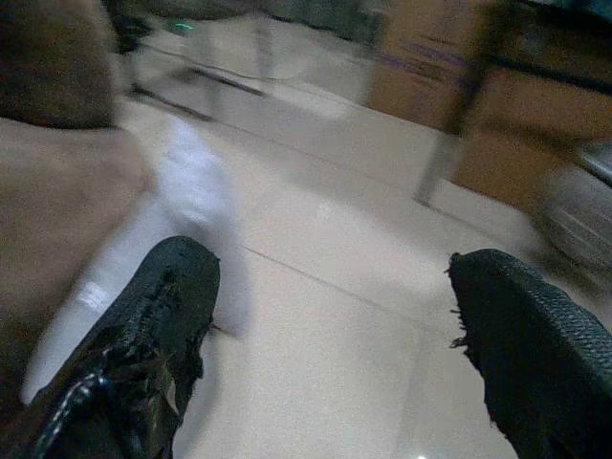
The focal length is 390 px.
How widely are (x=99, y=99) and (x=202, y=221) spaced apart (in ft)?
1.050

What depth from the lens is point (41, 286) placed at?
46.6 centimetres

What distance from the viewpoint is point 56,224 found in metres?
0.498

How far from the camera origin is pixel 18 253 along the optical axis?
17.90 inches

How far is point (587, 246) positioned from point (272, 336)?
2.013ft

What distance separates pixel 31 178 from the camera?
0.533 meters

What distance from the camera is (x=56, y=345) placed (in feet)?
1.223

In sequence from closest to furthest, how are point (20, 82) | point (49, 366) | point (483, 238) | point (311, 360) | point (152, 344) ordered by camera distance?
point (152, 344) → point (49, 366) → point (20, 82) → point (311, 360) → point (483, 238)

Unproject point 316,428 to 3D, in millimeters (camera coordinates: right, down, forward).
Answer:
(23, 367, 710)

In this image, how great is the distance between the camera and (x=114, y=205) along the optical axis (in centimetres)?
57.5

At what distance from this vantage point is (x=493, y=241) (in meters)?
1.187

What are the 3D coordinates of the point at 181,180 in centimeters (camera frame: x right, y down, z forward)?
(-19.3, -7.3, 60.9)

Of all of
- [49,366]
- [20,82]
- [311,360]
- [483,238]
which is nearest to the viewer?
[49,366]

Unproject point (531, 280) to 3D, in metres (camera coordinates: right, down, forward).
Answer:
(0.045, 0.011, 0.077)

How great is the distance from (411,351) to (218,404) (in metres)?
0.423

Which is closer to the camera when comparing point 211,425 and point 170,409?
point 170,409

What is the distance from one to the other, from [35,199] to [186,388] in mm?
550

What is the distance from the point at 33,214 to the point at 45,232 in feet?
0.098

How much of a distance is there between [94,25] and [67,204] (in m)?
0.318

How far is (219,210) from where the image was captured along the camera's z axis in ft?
2.038

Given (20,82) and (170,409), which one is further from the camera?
(20,82)

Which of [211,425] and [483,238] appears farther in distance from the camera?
[483,238]

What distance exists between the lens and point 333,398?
75.7 cm
